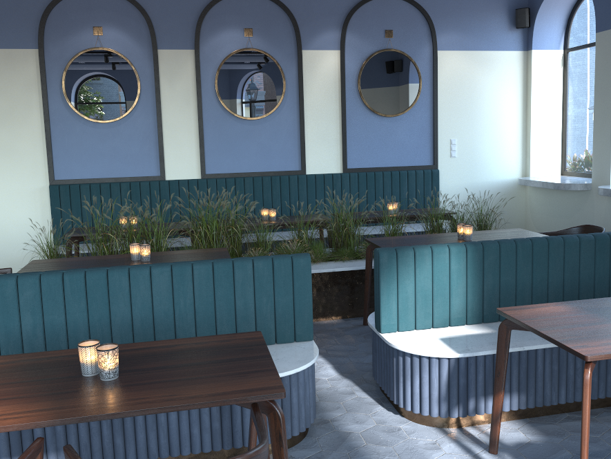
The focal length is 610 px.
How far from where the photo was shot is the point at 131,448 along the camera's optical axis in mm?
2992

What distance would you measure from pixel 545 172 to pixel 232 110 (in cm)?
429

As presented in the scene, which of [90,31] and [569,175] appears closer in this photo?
[90,31]

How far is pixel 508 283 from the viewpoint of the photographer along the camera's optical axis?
3725mm

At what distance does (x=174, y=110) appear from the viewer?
7307 millimetres

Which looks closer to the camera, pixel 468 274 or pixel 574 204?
pixel 468 274

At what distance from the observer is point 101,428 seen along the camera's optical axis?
9.72 feet

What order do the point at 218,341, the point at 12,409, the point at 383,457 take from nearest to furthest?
the point at 12,409
the point at 218,341
the point at 383,457

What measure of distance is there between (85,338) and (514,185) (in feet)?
21.5

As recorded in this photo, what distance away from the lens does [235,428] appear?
3082 mm

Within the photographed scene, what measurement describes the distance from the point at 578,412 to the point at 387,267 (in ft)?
4.52

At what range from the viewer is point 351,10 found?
7.54m

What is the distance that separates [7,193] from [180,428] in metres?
5.11

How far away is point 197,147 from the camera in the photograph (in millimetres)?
7419

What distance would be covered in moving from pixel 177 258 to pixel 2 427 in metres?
2.65

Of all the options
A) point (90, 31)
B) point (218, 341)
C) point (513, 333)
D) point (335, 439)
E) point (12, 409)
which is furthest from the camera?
point (90, 31)

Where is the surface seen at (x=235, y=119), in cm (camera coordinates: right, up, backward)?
(-85, 134, -746)

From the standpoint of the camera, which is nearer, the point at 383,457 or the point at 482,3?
the point at 383,457

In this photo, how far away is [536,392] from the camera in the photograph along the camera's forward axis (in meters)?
3.41

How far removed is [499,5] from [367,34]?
1856mm

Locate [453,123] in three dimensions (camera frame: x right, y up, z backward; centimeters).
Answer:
(195, 140, -801)

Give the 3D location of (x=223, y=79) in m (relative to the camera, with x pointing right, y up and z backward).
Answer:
(-0.99, 1.81, -7.35)

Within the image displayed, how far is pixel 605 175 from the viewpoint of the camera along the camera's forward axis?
673cm
